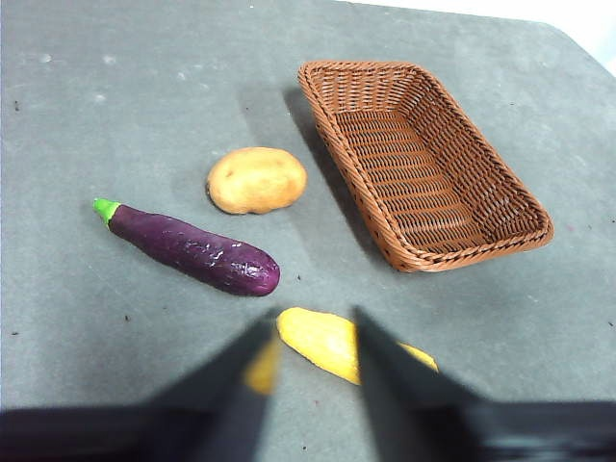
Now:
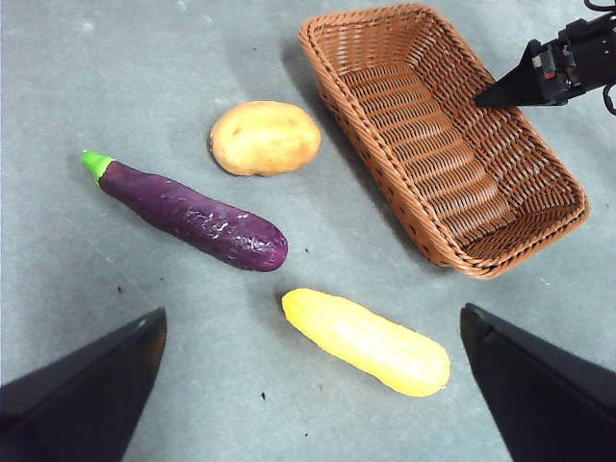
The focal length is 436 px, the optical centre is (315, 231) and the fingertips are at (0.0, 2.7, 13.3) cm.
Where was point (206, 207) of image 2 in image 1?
[203, 239]
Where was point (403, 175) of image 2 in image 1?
[374, 194]
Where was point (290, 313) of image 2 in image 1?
[283, 331]
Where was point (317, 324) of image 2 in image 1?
[308, 340]
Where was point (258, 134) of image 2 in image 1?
[249, 174]
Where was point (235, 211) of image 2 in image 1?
[229, 241]
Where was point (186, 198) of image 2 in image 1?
[185, 232]
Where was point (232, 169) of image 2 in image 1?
[228, 208]
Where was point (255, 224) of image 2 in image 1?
[248, 252]
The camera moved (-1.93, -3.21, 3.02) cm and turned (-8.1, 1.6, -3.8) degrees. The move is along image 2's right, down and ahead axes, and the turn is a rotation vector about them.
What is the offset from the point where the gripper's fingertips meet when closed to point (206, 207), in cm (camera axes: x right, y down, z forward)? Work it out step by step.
Match in image 1: (203, 239)
Lens distortion: small
With the camera's turn undone = (203, 239) rotated by (8.1, -1.6, 3.8) degrees = (191, 169)
Parallax in y = 169 - 207 = -38 px
Pixels from centre = 169 - 231 = -62 px
Depth = (focal length * move down - pixels from centre * move ahead) / parallax = (436 * (-3.21) - (-62) * 3.02) / (-38) = (-1399.56 - (-187.24)) / (-38) = -1212.32 / (-38) = 31.9 cm
Right of the camera = (x - centre x) * depth / focal length = (206 - 315) * 31.9 / 436 = -8.0 cm
Down from the camera = (y - centre y) * depth / focal length = (207 - 231) * 31.9 / 436 = -1.8 cm
Offset = (right, down, depth) - fingertips = (-8.0, -1.8, 31.9) - (0.0, 2.7, 13.3) = (-8.0, -4.5, 18.6) cm
Between the fingers? no
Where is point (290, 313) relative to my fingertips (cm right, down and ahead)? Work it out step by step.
Match in image 1: (283, 331)
Lens distortion: small
With the camera's turn undone = (283, 331) rotated by (8.1, -1.6, 3.8) degrees = (267, 265)
Parallax in y = 265 - 313 = -48 px
Pixels from centre = 265 - 231 = 34 px
Depth = (focal length * move down - pixels from centre * move ahead) / parallax = (436 * (-3.21) - 34 * 3.02) / (-48) = (-1399.56 - 102.68) / (-48) = -1502.24 / (-48) = 31.3 cm
Right of the camera = (x - centre x) * depth / focal length = (290 - 315) * 31.3 / 436 = -1.8 cm
Down from the camera = (y - centre y) * depth / focal length = (313 - 231) * 31.3 / 436 = 5.9 cm
Offset = (right, down, depth) - fingertips = (-1.8, 5.9, 31.3) - (0.0, 2.7, 13.3) = (-1.8, 3.2, 18.0) cm
Between the fingers? no
